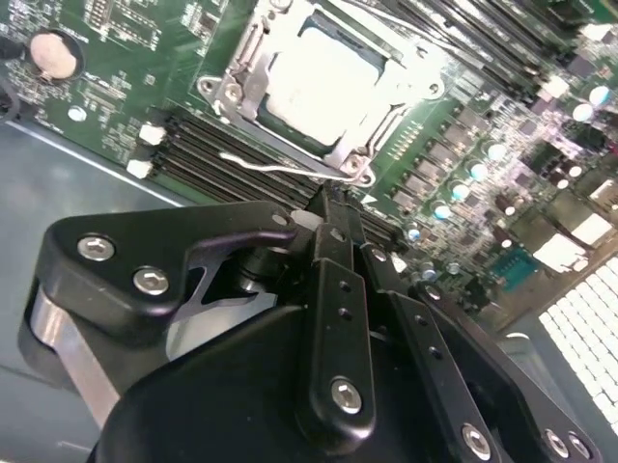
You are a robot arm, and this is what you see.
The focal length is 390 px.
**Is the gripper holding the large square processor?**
No, it's still in its socket

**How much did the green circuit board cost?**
I can't tell the board's price from a photo.

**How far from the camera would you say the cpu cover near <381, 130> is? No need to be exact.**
About 7 inches.

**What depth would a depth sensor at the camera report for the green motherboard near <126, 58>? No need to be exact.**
Estimated at 7 inches.

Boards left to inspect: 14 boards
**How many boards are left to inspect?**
14 boards

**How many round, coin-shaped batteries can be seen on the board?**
One

